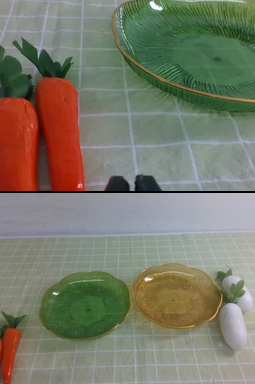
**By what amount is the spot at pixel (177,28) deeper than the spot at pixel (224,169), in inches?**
7

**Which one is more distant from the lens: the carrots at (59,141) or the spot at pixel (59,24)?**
spot at pixel (59,24)

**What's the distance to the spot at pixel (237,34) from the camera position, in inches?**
18

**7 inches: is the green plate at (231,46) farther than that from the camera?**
yes

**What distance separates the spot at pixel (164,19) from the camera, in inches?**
18

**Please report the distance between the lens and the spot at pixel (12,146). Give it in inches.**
10

